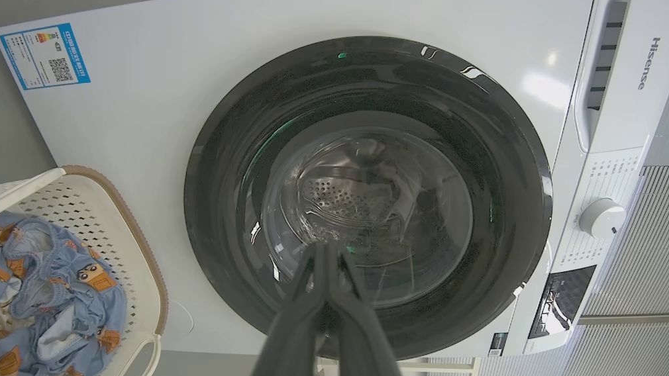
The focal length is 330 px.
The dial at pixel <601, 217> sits sixteen inches from the camera.
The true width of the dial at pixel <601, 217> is two inches.
